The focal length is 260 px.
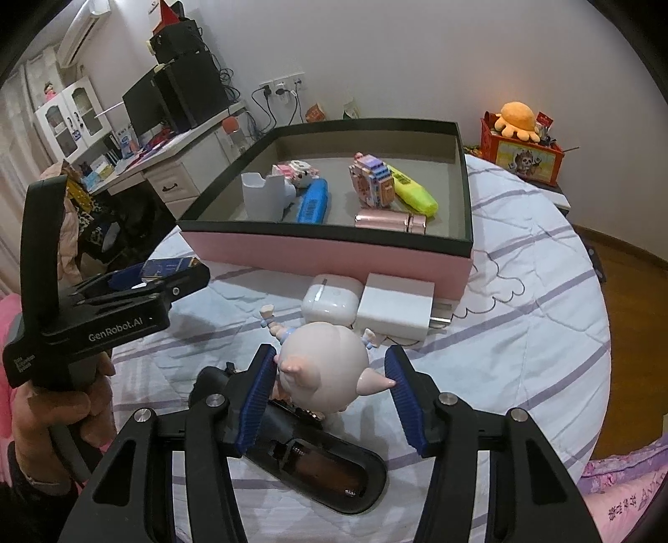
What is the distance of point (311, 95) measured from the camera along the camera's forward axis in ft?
3.153

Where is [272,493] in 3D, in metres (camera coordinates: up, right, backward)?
(-0.133, -0.036, -0.123)

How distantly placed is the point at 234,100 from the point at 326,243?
137.0 cm

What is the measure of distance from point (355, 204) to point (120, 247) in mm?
1684

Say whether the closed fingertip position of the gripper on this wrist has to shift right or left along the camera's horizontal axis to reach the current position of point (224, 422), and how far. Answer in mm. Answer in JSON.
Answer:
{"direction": "left", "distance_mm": 33}

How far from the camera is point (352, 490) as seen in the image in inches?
4.36

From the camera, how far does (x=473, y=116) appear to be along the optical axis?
79.1 centimetres

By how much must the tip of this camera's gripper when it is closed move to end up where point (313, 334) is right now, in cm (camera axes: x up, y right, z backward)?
(1.8, -0.7, 3.0)

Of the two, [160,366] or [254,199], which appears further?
[254,199]

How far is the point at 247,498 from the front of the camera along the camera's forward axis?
0.121m

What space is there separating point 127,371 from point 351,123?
420 millimetres

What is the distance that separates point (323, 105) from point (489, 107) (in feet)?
2.466

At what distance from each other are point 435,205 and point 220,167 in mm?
1125

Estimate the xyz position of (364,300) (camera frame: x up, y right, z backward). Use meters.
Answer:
(-0.010, 0.024, -0.176)

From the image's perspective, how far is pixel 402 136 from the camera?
295 millimetres

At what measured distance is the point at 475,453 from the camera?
0.049 meters

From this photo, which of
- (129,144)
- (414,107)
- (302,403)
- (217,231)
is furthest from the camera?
(129,144)

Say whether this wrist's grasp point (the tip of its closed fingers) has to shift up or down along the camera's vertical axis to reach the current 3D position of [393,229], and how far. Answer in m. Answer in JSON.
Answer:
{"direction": "up", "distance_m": 0.072}

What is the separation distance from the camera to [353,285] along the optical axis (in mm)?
194

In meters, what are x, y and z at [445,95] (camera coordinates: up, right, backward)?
(0.792, 0.482, -0.768)

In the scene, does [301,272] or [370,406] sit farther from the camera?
[301,272]

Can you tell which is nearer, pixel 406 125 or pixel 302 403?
pixel 302 403

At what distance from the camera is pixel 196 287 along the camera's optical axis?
163 millimetres

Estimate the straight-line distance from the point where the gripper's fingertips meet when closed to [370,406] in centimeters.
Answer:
5.2

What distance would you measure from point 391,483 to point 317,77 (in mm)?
1300

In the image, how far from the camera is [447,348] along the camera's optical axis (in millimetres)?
160

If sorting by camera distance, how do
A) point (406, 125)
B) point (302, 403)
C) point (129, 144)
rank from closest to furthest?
point (302, 403)
point (406, 125)
point (129, 144)
